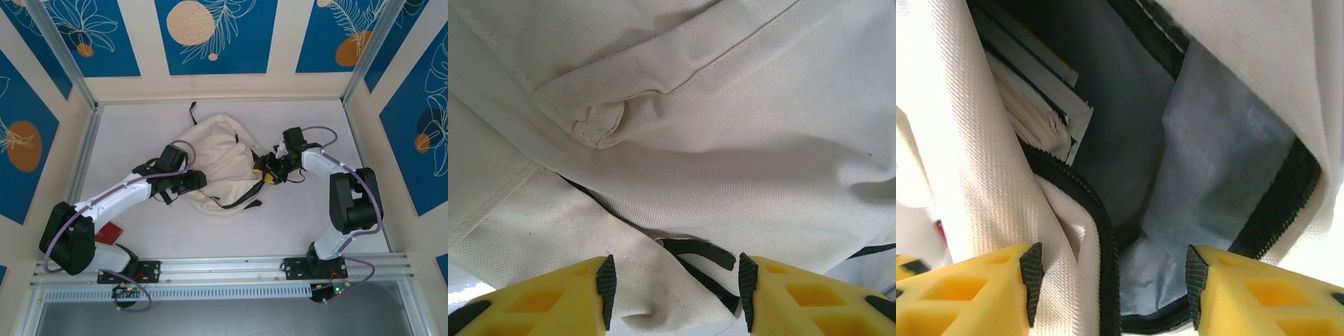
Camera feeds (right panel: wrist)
[request] Does the ray from the fingers go within 3 centimetres of the student bag at pixel <954, 155>?
[reply] No
[request] What is the depth value of the student bag at pixel <954, 155> in centimetres? Digits only.
[reply] 8.8
